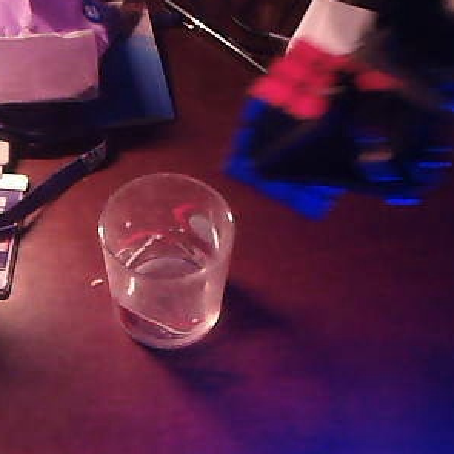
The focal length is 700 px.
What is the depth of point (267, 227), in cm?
51.8
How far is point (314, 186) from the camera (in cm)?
33.4
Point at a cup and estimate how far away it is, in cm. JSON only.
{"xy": [165, 225], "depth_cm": 46.1}
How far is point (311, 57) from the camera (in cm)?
30.9
